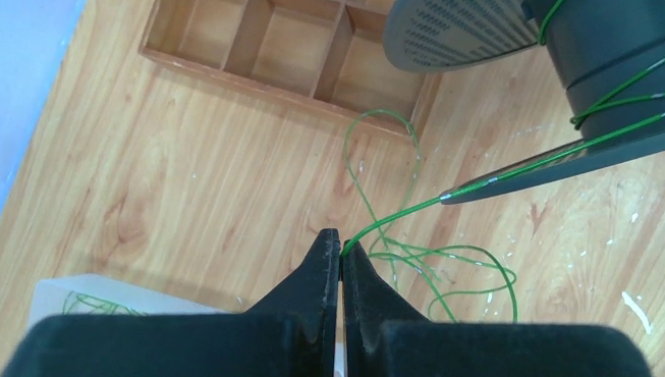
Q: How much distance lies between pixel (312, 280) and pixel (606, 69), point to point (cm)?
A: 11.9
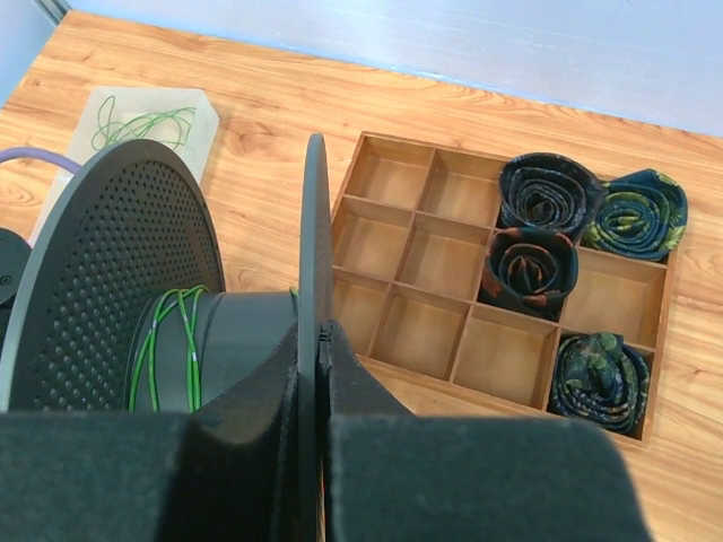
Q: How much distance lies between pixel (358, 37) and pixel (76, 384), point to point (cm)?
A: 61.5
